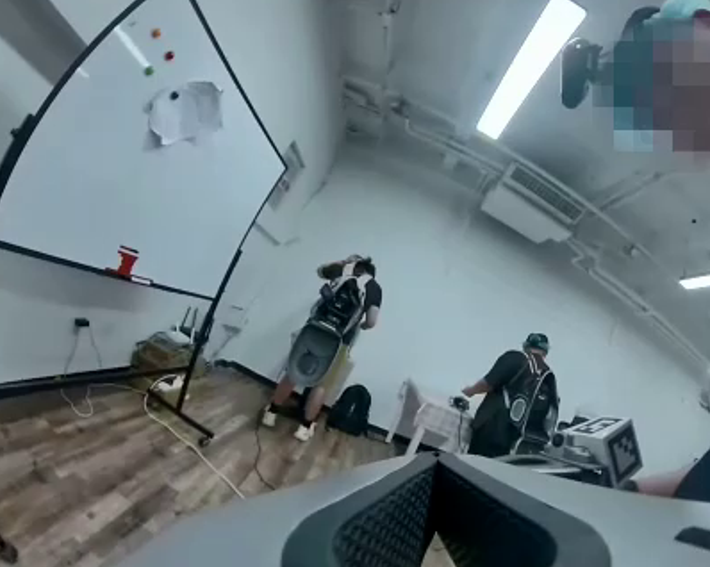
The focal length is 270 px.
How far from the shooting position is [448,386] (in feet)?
9.075

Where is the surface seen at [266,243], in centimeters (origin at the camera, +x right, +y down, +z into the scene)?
(-90.2, -41.2, 284.8)

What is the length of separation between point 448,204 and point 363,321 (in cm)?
185.7

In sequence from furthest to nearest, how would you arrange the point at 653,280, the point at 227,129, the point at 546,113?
the point at 653,280
the point at 546,113
the point at 227,129

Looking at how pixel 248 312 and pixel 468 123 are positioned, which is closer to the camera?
pixel 468 123

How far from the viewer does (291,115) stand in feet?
7.133

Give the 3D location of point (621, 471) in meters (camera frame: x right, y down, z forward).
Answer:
(0.268, 0.197, 0.150)

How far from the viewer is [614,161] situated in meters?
1.711

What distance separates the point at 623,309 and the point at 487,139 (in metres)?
3.262

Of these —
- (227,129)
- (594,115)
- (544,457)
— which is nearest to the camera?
(544,457)

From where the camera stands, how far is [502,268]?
295.4 cm

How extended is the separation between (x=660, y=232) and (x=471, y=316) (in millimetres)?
2633

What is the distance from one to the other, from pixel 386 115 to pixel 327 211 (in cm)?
122.8

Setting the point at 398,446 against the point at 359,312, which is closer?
the point at 359,312

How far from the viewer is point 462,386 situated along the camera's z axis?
2.753 meters

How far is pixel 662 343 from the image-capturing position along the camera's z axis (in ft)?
8.241

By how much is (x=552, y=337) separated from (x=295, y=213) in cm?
345.1

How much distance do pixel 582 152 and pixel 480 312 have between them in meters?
2.051

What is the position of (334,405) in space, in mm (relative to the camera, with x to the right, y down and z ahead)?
(-259, 1280, 2743)

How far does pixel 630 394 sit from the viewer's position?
2.452 m

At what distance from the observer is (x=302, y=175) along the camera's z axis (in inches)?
111.07

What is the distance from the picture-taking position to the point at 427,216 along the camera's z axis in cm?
310.7

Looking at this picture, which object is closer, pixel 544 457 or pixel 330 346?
pixel 544 457
